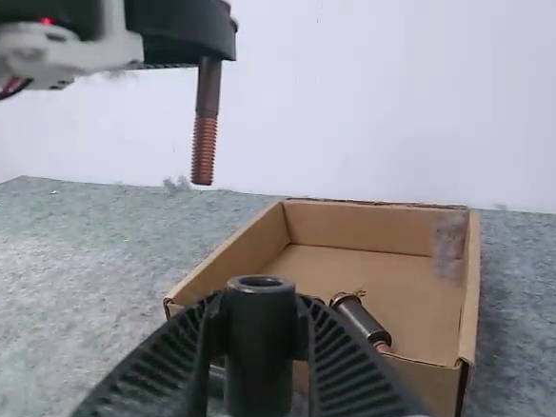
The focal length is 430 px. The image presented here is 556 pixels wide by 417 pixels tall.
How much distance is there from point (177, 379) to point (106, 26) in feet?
0.287

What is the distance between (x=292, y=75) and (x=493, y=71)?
0.180 m

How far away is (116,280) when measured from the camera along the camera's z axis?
33.1 centimetres

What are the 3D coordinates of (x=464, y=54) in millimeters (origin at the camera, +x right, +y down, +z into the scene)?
(156, -128, 359)

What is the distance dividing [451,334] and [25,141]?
0.631 m

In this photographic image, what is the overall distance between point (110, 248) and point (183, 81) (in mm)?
205

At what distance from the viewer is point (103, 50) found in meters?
0.111

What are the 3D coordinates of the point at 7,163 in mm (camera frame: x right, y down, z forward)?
(-415, -69, 668)

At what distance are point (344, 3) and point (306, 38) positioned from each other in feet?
0.151

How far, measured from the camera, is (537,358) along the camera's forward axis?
212 millimetres

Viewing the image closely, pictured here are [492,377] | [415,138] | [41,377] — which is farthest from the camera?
[415,138]

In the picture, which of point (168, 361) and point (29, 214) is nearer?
point (168, 361)

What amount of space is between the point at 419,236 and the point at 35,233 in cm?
37.3

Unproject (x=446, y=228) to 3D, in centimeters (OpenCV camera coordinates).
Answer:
(11.3, 1.3, 28.6)

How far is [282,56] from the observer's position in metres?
0.424

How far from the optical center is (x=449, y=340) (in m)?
0.226

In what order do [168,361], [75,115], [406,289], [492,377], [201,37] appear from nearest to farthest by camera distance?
[168,361] < [201,37] < [492,377] < [406,289] < [75,115]

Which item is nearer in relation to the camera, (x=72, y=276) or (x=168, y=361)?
(x=168, y=361)

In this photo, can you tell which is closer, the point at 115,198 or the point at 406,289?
the point at 406,289

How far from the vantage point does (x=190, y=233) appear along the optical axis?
15.93 inches

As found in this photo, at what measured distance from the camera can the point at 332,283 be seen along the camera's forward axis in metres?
0.291

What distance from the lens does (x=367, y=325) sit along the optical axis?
21.9 cm

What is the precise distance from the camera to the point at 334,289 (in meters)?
0.283
